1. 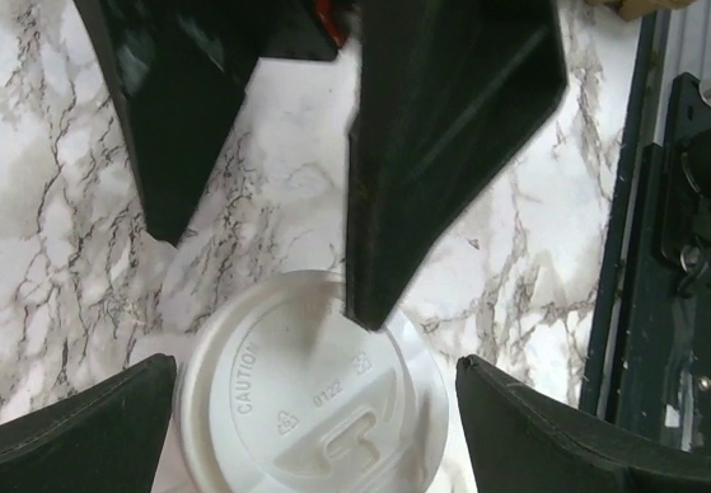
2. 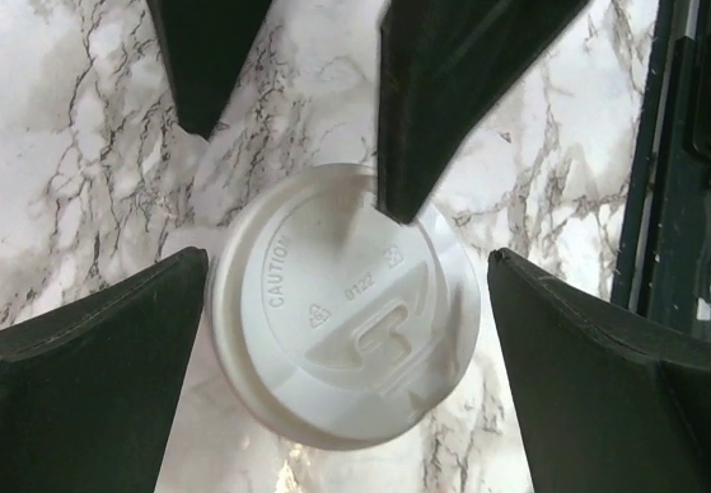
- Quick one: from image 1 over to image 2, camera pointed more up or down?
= down
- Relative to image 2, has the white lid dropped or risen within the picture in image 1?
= dropped
